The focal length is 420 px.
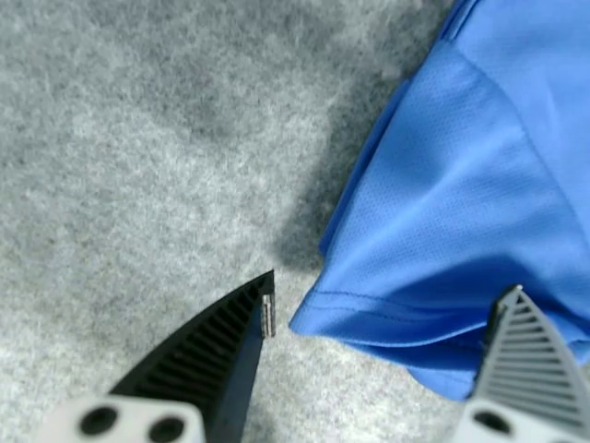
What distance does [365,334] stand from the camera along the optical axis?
6.17 inches

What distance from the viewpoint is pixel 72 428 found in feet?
0.23

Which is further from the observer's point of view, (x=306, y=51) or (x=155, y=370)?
(x=306, y=51)

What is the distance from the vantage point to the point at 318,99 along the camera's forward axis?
0.15 meters

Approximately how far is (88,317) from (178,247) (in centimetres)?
5.2

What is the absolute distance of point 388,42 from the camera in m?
0.14

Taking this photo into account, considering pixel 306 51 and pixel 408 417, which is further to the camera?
pixel 408 417

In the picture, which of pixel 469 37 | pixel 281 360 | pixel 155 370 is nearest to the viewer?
pixel 155 370

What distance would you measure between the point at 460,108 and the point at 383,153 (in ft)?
0.09

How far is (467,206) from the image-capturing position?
15.1cm

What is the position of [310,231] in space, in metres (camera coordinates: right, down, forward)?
(0.009, 0.005, 0.164)

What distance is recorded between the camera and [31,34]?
14.1 centimetres

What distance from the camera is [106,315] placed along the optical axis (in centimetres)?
17.6

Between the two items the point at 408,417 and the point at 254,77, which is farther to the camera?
the point at 408,417

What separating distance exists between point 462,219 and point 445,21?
6.7cm

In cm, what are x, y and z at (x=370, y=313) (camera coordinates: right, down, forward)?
(3.1, 3.6, 15.8)

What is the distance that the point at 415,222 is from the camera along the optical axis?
0.15m

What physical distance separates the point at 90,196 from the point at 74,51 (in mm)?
51

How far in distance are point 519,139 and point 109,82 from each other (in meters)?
0.14

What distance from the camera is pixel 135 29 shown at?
0.14 metres

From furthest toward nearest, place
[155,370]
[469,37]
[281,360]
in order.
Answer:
[281,360]
[469,37]
[155,370]

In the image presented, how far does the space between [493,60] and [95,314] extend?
0.584ft

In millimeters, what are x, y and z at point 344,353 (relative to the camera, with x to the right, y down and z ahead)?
(24, 59, 182)
